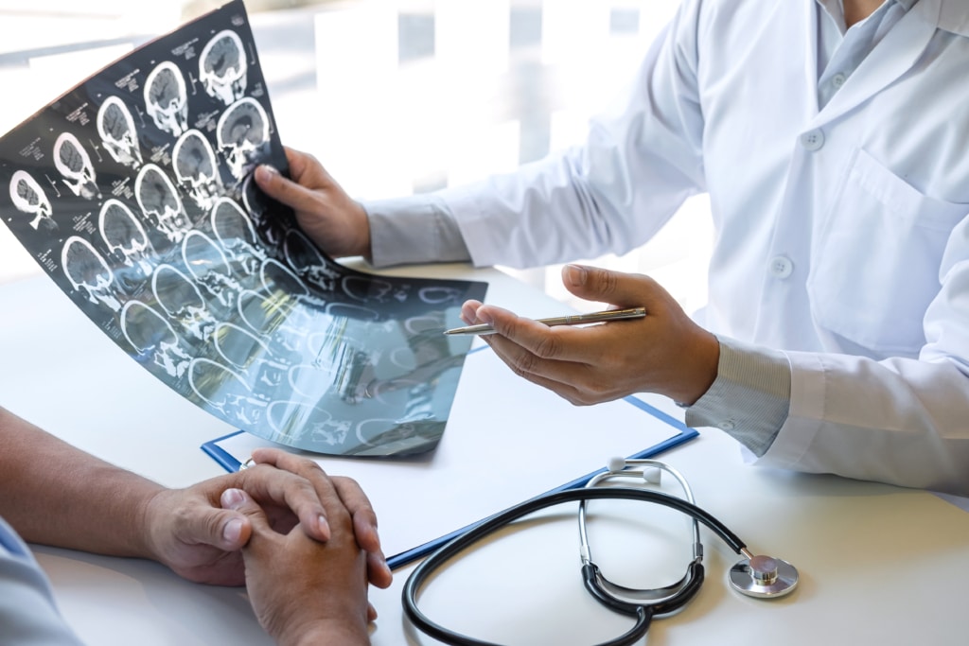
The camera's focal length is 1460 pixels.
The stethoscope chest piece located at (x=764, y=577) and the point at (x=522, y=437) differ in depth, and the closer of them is the stethoscope chest piece located at (x=764, y=577).
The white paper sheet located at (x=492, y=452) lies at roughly 103 cm from the camera.
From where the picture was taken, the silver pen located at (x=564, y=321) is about 97 cm away.
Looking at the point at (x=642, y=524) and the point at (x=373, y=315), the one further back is the point at (x=373, y=315).
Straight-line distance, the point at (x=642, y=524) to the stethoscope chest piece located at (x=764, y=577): 9 cm.
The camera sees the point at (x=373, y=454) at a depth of 102 cm.
